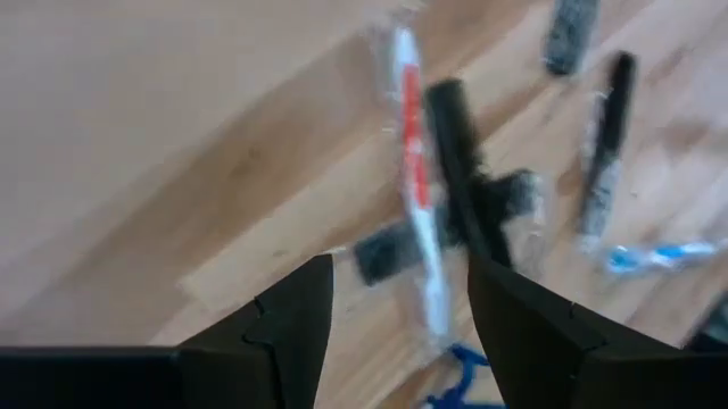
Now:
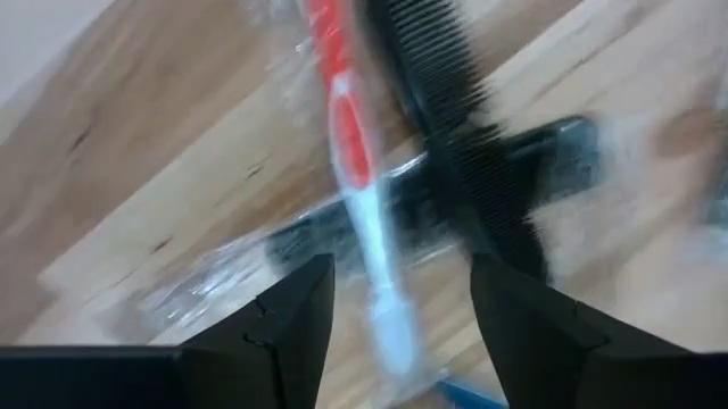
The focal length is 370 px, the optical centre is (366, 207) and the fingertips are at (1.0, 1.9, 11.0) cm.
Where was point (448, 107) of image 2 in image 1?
[463, 162]
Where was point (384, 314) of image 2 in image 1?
[434, 293]
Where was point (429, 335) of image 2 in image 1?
[449, 309]
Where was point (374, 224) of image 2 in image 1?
[428, 233]
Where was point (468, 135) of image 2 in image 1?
[474, 179]
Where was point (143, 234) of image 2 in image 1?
[269, 245]
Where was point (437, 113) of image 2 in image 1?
[457, 165]
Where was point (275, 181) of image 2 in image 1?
[363, 204]
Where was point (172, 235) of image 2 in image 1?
[289, 245]
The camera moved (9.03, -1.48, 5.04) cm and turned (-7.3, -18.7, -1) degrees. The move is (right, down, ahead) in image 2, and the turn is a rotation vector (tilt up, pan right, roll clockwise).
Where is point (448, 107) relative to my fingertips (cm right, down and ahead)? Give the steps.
In image 1: (463, 162)
Lens distortion: small
With the camera's turn undone = (463, 162) rotated by (7.3, 18.7, 1) degrees = (616, 105)
Disparity in x = 616 − 448 = 168 px
Pixels from centre = 616 − 366 = 250 px
Depth = (focal length × move right − pixels from centre × move ahead) ÷ disparity = (370 × 9.03 − 250 × 5.04) ÷ 168 = (3341.1 − 1260) ÷ 168 = 2081.1 ÷ 168 = 12.4 cm
Right of the camera = (x − centre x) × depth ÷ focal length = (448 − 366) × 12.4 ÷ 370 = 2.7 cm
Down from the camera = (y − centre y) × depth ÷ focal length = (107 − 207) × 12.4 ÷ 370 = -3.4 cm
Offset = (right, down, depth) − fingertips = (2.7, -3.4, 12.4) − (1.0, 1.9, 11.0) = (1.7, -5.3, 1.4) cm
Between the fingers? no
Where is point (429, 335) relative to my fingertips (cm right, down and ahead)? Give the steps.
In image 1: (449, 309)
Lens distortion: small
With the camera's turn undone = (449, 309) rotated by (7.3, 18.7, 1) degrees = (585, 273)
Disparity in x = 585 − 429 = 156 px
Pixels from centre = 585 − 366 = 219 px
Depth = (focal length × move right − pixels from centre × move ahead) ÷ disparity = (370 × 9.03 − 219 × 5.04) ÷ 156 = (3341.1 − 1103.76) ÷ 156 = 2237.34 ÷ 156 = 14.3 cm
Right of the camera = (x − centre x) × depth ÷ focal length = (429 − 366) × 14.3 ÷ 370 = 2.4 cm
Down from the camera = (y − centre y) × depth ÷ focal length = (335 − 207) × 14.3 ÷ 370 = 4.9 cm
Offset = (right, down, depth) − fingertips = (2.4, 4.9, 14.3) − (1.0, 1.9, 11.0) = (1.4, 3.0, 3.3) cm
Between the fingers? no
